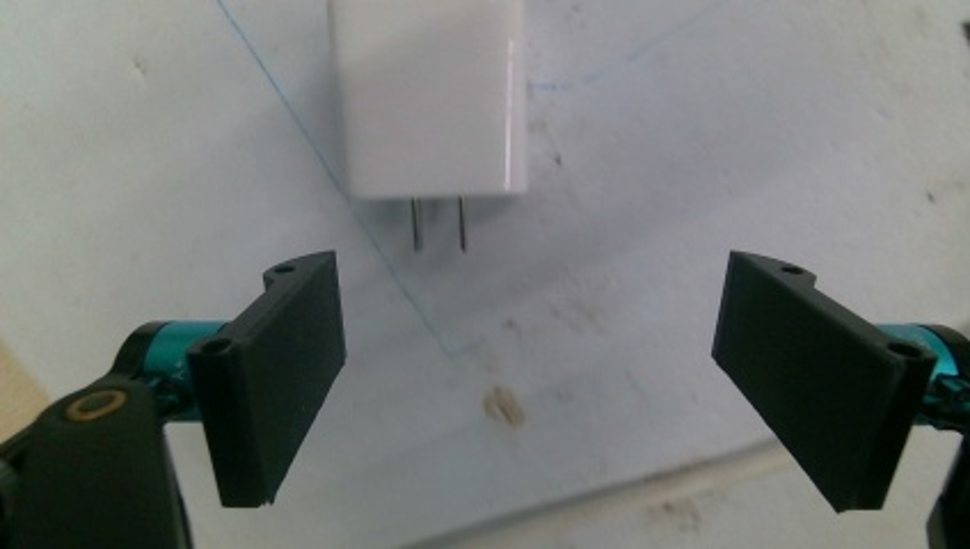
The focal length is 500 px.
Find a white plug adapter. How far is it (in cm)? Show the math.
Location: (428, 97)
Edges: (344, 125), (525, 121)
Apparent size = sqrt((525 - 344)^2 + (125 - 121)^2) = 181 px
Actual size: about 4.2 cm
Distance = focal length * actual size / apparent size = 500 * 4.2 / 181 = 11.6 cm
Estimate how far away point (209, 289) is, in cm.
16.3
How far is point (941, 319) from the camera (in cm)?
14.6
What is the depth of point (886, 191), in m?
0.140
